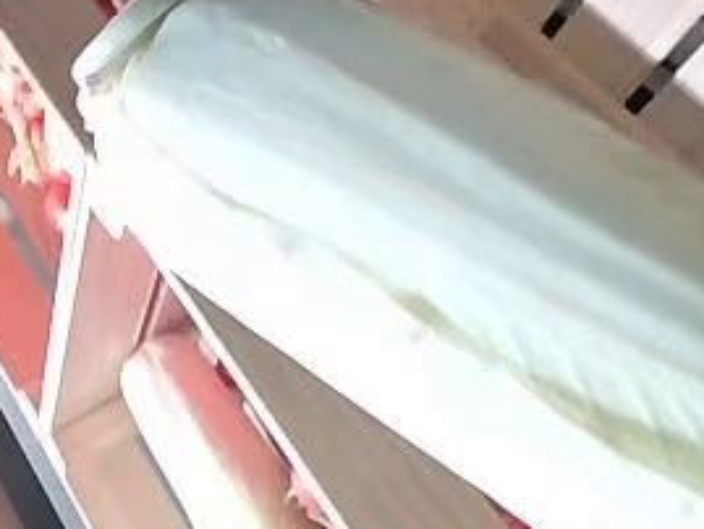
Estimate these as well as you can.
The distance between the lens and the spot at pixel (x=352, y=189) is 15.4 cm.
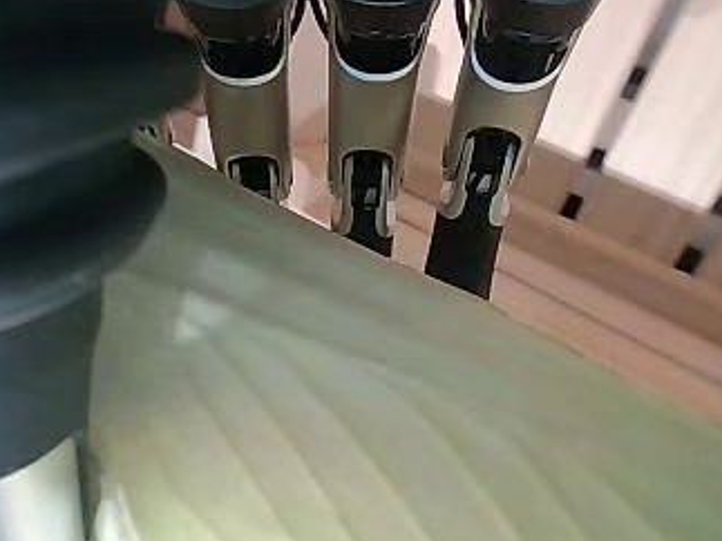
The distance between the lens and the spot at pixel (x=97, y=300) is 7.0 cm.
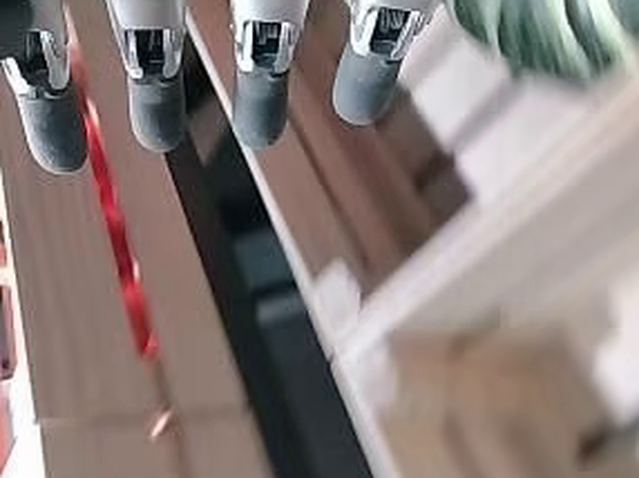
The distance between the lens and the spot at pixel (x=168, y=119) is 17.8 cm.
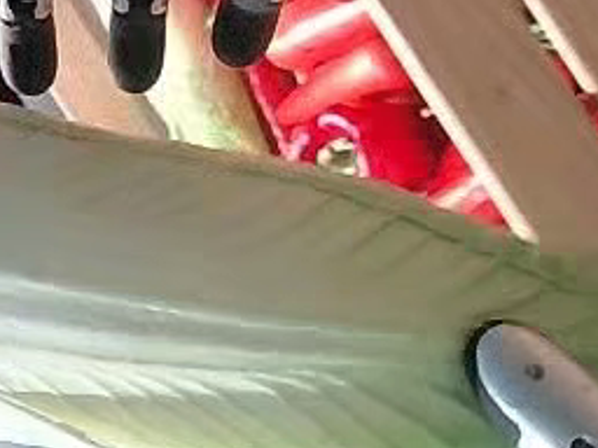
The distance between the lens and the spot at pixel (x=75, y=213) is 16.6 cm.
